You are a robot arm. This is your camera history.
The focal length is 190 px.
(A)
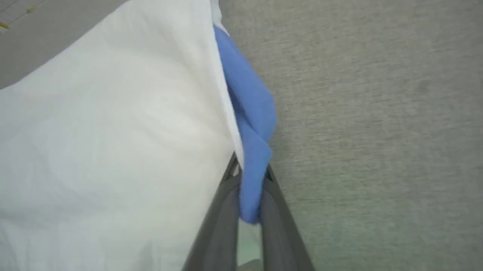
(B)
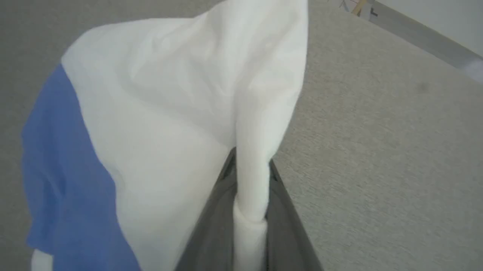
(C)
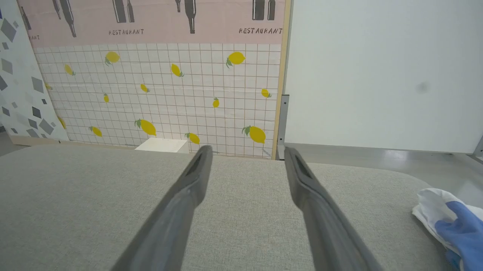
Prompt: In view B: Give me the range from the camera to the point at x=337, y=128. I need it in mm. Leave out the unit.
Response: 181

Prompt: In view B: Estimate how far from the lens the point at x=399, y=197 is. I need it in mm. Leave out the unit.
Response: 167

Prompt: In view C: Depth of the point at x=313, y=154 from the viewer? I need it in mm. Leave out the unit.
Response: 1112

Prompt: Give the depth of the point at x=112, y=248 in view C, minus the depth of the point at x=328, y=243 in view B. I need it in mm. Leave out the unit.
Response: 76

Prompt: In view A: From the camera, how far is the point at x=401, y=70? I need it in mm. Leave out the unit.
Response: 98

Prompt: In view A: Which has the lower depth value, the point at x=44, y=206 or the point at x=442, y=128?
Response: point at x=442, y=128

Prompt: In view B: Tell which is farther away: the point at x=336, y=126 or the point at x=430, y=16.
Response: point at x=430, y=16

